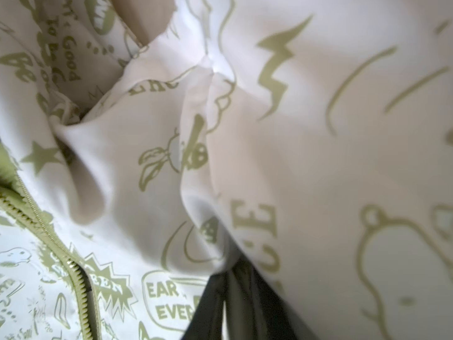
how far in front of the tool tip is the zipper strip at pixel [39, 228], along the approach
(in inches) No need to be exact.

2 inches in the pointing direction.

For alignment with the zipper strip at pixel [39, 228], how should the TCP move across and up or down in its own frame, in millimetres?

You'd move 146 millimetres left and 28 millimetres down.

